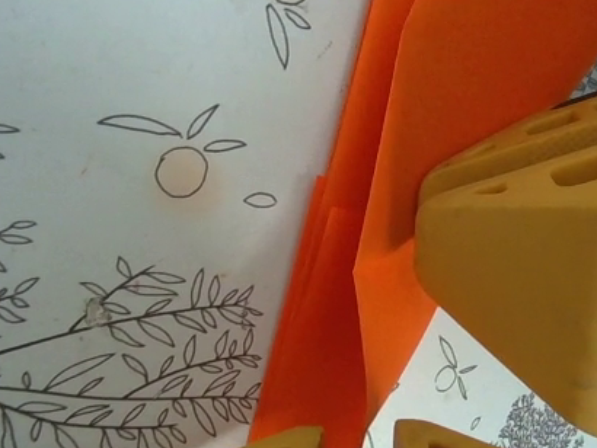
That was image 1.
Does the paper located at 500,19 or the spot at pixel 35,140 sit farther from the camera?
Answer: paper located at 500,19
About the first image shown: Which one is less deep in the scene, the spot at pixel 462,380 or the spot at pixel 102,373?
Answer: spot at pixel 102,373
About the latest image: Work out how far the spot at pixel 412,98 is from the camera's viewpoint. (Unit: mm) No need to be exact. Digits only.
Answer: 103
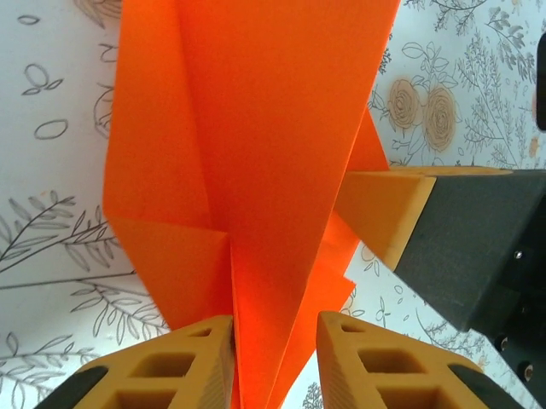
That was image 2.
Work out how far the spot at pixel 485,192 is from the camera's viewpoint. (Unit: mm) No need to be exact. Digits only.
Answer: 107
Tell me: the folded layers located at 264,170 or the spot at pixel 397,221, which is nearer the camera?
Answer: folded layers located at 264,170
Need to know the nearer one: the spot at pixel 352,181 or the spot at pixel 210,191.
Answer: spot at pixel 210,191
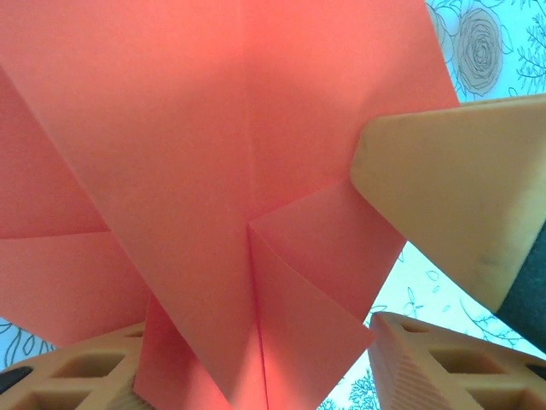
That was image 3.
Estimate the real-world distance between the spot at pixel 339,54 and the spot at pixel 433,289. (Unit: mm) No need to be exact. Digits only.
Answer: 135
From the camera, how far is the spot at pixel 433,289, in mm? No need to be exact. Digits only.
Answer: 163
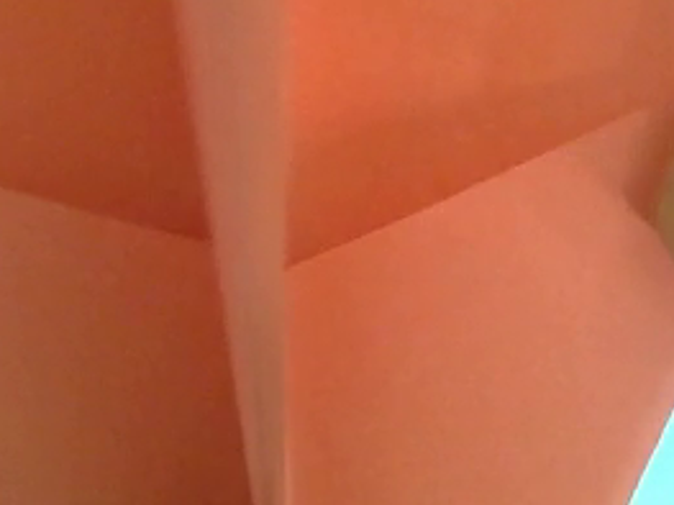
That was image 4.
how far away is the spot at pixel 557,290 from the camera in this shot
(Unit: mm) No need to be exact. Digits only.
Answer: 94
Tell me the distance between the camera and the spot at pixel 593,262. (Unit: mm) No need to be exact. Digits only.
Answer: 93
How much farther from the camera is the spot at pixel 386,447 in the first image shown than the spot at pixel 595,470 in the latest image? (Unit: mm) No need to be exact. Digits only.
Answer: 22
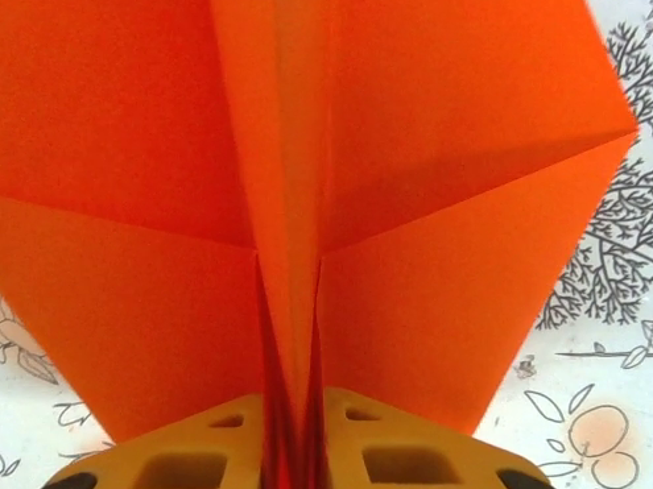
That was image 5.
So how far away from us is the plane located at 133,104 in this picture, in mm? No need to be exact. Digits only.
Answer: 84
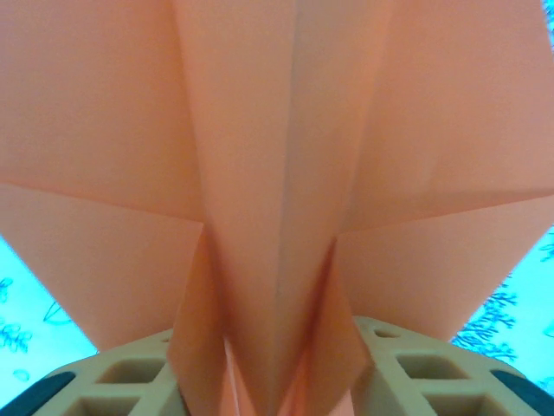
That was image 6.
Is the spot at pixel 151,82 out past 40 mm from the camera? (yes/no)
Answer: yes
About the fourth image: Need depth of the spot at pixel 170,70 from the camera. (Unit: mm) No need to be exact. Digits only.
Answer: 82
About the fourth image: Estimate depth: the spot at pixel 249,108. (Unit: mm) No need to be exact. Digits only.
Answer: 84
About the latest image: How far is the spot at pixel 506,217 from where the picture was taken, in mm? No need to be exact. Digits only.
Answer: 81
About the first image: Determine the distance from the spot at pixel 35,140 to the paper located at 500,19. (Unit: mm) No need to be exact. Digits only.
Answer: 82
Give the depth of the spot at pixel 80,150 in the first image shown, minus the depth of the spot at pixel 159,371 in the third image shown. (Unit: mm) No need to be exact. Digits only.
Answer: 21
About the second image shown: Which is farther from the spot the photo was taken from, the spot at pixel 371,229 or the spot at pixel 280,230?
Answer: spot at pixel 371,229
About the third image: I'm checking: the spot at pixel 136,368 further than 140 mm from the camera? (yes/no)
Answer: no
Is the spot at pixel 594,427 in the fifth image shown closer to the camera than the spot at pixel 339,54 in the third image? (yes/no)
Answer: no
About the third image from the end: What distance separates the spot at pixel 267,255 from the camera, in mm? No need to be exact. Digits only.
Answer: 88
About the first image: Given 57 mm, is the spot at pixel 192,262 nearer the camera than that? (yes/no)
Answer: no
